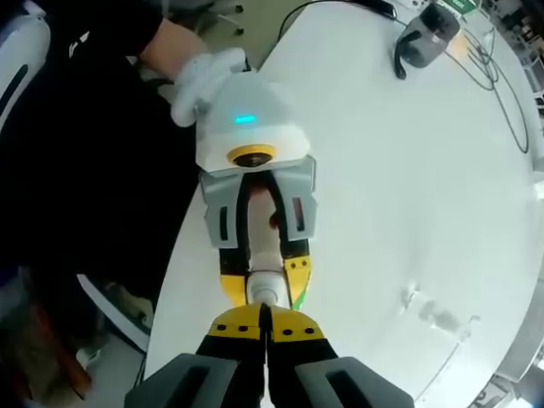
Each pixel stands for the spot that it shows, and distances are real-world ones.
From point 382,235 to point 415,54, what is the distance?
0.306 metres

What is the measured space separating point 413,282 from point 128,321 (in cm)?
48.4

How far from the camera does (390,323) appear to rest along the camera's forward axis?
234mm

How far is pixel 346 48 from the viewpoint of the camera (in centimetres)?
24.9

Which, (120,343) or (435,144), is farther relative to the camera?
(120,343)

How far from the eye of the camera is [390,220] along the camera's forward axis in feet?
0.787

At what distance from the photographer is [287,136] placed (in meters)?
0.102

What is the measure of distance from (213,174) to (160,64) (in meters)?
0.229

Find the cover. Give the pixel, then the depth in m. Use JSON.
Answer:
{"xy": [431, 309], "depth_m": 0.182}

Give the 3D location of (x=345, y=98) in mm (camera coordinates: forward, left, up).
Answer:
(245, -98, 143)

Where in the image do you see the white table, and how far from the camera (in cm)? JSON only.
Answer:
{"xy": [392, 189], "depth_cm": 24.2}

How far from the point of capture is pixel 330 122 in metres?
0.244

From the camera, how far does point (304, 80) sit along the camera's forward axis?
9.67 inches

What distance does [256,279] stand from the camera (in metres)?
0.142

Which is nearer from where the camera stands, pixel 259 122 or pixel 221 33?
pixel 259 122

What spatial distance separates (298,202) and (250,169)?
44 mm

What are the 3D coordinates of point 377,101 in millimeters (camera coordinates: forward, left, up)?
(246, -150, 147)

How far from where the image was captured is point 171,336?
0.230m
